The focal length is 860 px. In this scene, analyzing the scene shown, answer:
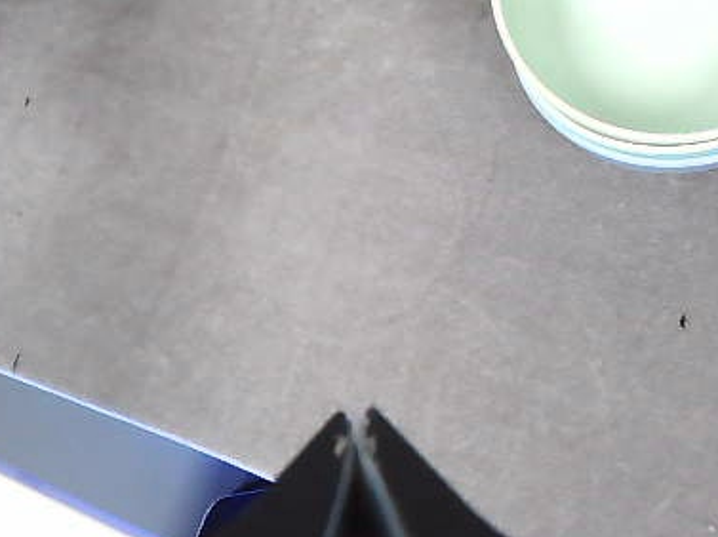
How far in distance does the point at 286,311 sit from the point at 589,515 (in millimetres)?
172

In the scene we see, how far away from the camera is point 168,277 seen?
46.0 cm

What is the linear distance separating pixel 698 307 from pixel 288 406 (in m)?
0.195

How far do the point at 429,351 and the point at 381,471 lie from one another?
30.0 cm

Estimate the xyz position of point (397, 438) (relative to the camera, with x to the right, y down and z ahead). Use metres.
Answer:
(0.005, 0.024, 0.120)

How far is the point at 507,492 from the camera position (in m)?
0.380

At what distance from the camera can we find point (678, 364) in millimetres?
371

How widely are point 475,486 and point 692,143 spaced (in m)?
0.173

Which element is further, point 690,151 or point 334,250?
point 334,250

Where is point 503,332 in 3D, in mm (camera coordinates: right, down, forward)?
(67, 30, 397)

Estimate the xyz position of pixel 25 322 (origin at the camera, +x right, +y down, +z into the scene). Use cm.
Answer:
(-18.7, 3.0, 48.3)

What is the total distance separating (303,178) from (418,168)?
0.061m

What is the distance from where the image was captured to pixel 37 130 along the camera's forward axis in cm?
51.0

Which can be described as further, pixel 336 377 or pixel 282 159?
pixel 282 159

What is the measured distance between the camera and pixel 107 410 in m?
0.449

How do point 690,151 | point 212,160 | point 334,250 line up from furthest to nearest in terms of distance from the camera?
1. point 212,160
2. point 334,250
3. point 690,151

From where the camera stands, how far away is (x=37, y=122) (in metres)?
0.511

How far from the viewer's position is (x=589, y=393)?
379mm

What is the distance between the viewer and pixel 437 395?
40.1 centimetres

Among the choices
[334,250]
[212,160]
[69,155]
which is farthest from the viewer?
[69,155]

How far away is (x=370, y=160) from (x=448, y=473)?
160mm

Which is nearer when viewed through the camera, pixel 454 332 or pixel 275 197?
pixel 454 332

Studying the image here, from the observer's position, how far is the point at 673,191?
15.29 inches
